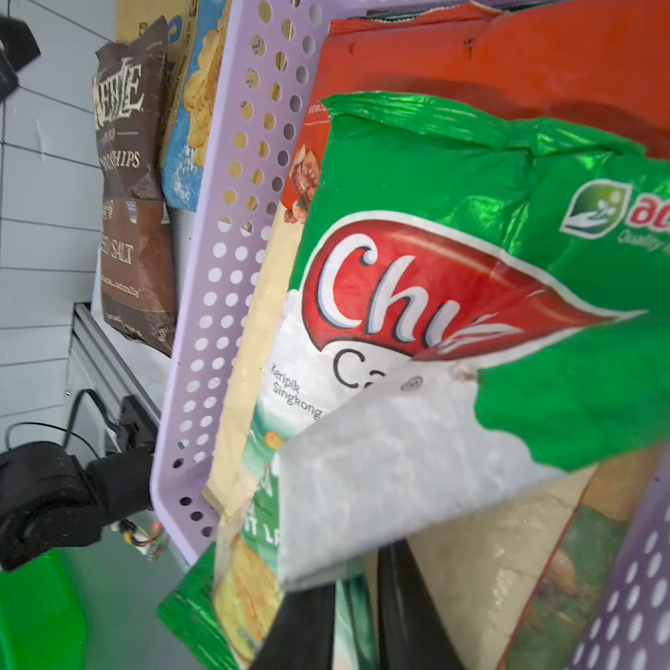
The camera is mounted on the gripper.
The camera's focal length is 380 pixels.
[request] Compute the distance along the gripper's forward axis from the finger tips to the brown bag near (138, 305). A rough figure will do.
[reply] 0.29 m.
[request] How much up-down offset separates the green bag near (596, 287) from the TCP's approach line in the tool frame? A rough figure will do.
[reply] 0.05 m up.
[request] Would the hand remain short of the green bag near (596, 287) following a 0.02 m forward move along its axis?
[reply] Yes.
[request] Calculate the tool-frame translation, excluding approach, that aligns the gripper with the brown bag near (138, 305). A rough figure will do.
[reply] 0.23 m left, 0.06 m down.
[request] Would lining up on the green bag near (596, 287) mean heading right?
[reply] Yes.
